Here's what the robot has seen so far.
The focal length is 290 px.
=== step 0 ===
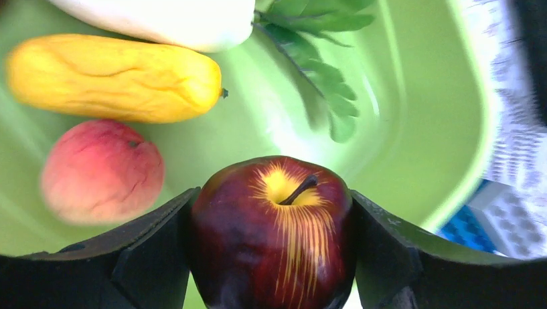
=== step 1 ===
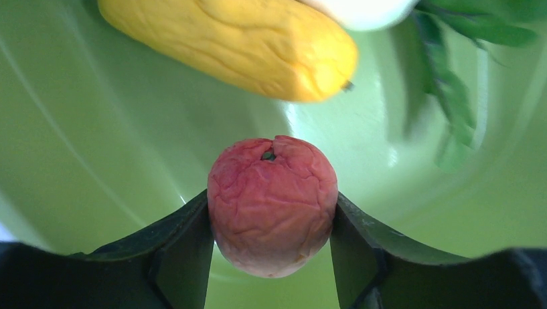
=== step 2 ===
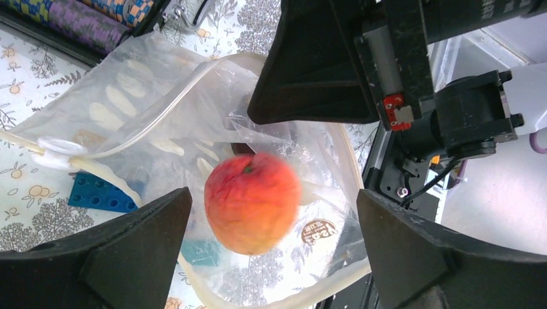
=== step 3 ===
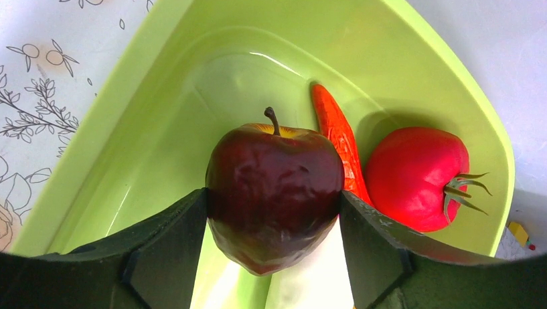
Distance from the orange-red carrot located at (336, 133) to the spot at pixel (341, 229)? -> Looks like 7.6 cm.
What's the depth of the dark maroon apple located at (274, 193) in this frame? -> About 12.1 cm.
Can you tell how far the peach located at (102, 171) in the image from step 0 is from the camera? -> About 14.7 cm from the camera.
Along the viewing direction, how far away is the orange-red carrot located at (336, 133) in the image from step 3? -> Depth: 19.4 cm.
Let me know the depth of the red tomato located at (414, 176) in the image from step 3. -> Somewhere near 18.3 cm.
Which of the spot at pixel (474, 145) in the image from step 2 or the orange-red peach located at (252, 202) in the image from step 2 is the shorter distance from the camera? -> The orange-red peach located at (252, 202) in the image from step 2 is nearer the lens.
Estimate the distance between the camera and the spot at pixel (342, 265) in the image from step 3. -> Estimated at 17.3 cm.
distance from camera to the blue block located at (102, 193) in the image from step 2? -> Roughly 28.1 cm from the viewpoint.
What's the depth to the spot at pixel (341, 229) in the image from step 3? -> Looks like 13.8 cm.
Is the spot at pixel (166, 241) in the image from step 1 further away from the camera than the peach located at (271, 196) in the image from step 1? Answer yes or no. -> no
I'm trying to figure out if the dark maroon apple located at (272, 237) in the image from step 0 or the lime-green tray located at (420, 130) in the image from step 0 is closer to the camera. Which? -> Closer: the dark maroon apple
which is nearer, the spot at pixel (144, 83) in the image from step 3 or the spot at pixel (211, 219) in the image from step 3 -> the spot at pixel (144, 83) in the image from step 3
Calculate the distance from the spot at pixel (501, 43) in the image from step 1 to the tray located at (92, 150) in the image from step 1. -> 24.1 cm or so.
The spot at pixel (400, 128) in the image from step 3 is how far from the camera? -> Depth: 22.2 cm.
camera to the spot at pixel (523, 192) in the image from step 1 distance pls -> About 18.0 cm.
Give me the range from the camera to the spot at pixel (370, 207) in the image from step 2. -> Estimated at 12.7 cm.
